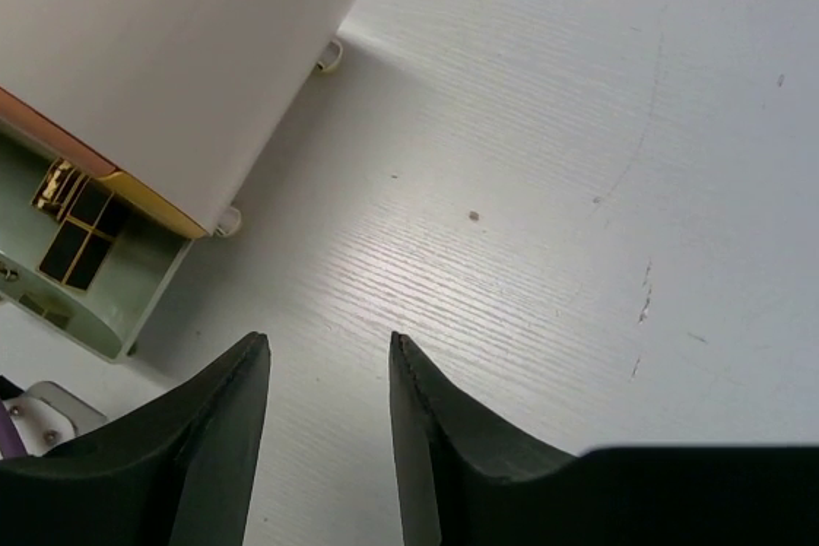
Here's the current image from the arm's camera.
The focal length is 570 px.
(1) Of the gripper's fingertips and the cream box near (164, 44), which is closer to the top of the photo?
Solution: The cream box near (164, 44)
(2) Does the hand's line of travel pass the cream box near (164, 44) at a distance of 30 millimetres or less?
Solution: Nope
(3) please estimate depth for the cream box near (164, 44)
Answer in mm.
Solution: 185 millimetres
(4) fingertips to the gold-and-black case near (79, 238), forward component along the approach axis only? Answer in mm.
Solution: 148 millimetres
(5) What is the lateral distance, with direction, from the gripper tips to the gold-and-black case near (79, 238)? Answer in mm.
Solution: Left 154 millimetres
